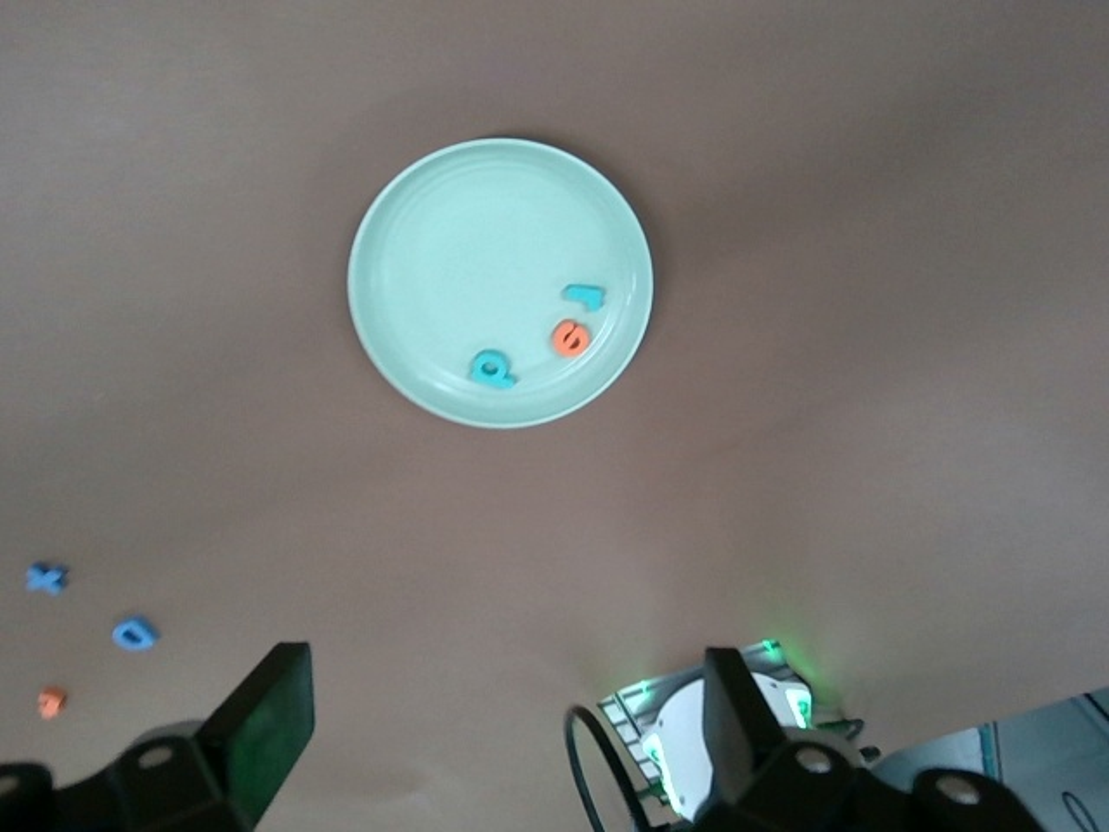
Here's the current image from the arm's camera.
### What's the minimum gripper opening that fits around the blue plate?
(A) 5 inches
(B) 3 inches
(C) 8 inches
C

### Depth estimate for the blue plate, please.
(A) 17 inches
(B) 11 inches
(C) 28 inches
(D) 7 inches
A

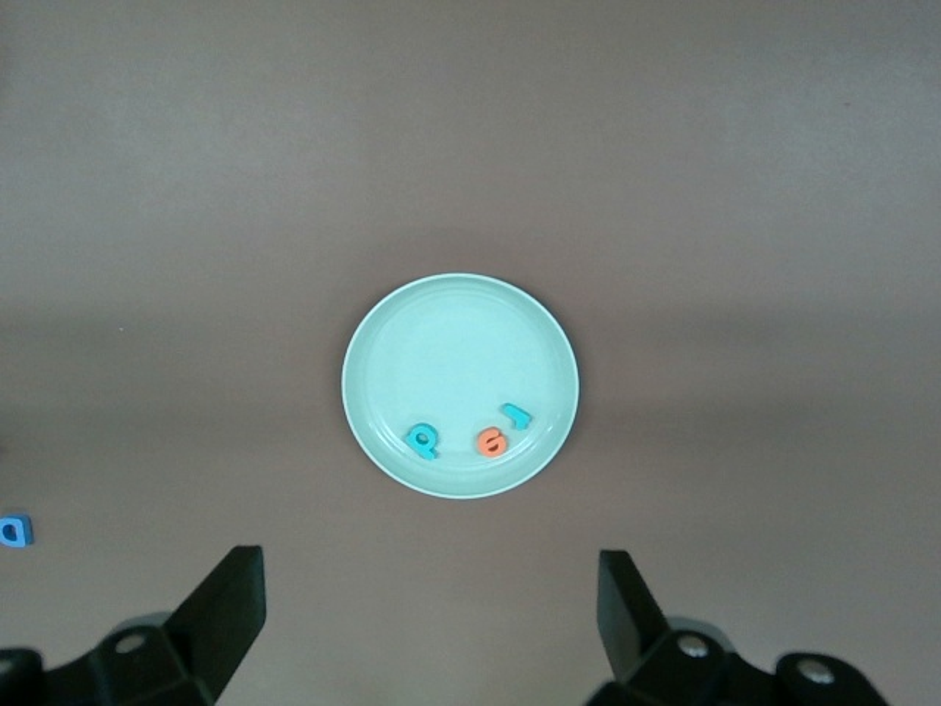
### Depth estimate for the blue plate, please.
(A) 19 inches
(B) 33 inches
A

